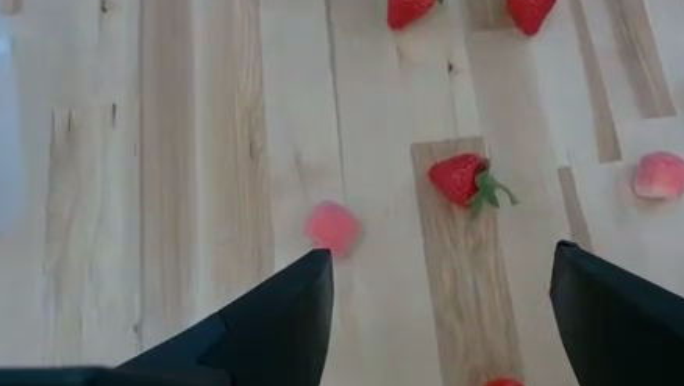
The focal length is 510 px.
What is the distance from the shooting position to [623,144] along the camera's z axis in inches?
12.04

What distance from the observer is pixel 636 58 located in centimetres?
32.0

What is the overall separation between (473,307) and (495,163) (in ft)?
0.291

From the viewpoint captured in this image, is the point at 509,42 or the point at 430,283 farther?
the point at 509,42

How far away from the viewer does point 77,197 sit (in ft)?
1.040

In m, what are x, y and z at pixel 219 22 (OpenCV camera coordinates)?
(-0.080, -0.113, 0.342)

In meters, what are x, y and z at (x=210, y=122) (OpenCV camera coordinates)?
(-0.081, -0.044, 0.324)

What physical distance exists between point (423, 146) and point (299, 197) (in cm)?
8.3

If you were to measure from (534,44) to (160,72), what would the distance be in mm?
246

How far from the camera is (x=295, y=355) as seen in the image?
0.265 feet

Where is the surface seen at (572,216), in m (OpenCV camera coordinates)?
(0.141, 0.014, 0.297)

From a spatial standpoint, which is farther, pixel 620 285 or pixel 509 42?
pixel 509 42

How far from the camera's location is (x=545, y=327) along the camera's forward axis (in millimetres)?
283

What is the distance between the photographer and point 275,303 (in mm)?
79

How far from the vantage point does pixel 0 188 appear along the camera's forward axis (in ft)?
1.051

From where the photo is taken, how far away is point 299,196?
31.0cm

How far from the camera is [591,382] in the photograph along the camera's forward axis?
3.34 inches

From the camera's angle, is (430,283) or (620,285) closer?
(620,285)

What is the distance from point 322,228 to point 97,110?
166 millimetres

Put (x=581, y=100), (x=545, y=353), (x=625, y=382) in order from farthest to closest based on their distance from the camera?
(x=581, y=100) → (x=545, y=353) → (x=625, y=382)

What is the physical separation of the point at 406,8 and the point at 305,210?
0.142m

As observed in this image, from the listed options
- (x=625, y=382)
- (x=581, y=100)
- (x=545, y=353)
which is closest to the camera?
(x=625, y=382)

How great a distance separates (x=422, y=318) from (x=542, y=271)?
7.7 centimetres
